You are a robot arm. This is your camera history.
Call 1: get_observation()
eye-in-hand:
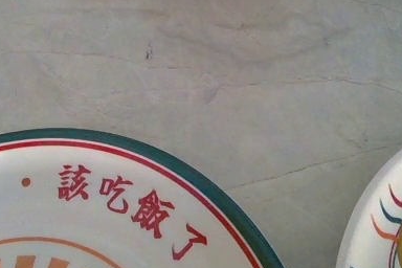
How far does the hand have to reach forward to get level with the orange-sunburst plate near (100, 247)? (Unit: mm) 39
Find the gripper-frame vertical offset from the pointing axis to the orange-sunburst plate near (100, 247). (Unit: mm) 47 down
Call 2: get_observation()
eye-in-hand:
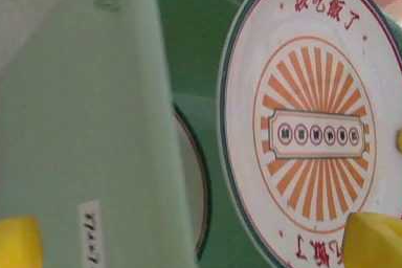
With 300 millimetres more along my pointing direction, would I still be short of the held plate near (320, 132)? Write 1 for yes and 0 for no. 0
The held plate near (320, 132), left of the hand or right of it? right
